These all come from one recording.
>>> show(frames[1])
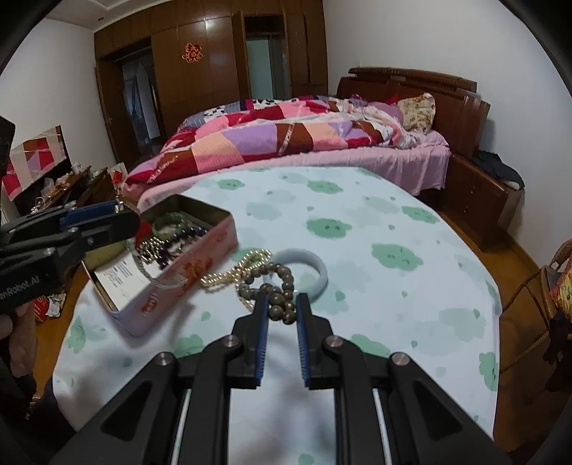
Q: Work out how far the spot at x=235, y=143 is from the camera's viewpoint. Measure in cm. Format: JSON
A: {"value_cm": 89.1}
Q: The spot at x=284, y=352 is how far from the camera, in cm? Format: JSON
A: {"value_cm": 18.2}
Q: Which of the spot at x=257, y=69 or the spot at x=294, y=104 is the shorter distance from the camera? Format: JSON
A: {"value": "spot at x=294, y=104"}
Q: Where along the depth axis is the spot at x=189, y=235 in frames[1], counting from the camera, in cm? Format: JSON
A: {"value_cm": 29.0}
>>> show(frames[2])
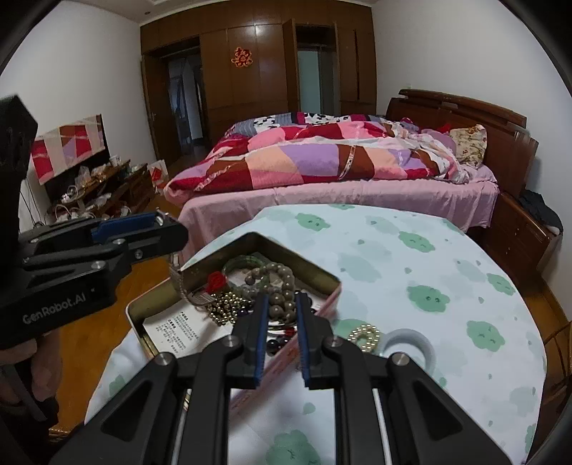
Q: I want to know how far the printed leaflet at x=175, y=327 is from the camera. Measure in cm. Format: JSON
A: {"value_cm": 22.0}
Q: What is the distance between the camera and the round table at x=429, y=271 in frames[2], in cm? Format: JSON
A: {"value_cm": 26.8}
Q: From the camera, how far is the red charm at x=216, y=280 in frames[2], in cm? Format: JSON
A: {"value_cm": 23.5}
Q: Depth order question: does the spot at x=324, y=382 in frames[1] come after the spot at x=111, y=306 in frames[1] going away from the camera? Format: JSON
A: {"value": false}
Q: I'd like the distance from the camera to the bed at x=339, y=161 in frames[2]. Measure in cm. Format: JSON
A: {"value_cm": 87.7}
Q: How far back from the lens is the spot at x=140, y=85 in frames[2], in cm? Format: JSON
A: {"value_cm": 199.0}
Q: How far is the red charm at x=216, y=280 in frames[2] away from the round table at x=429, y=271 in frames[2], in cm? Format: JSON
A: {"value_cm": 29.4}
